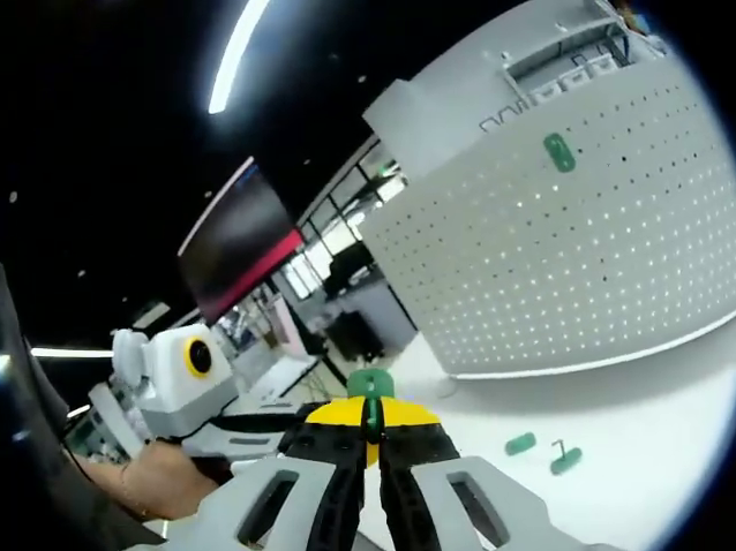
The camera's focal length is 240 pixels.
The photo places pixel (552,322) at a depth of 10.8 in.
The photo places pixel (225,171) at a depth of 94.3 in.
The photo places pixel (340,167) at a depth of 163.2 in.
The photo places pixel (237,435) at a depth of 4.2 in.
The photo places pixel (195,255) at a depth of 30.2 in.
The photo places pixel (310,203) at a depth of 193.0 in.
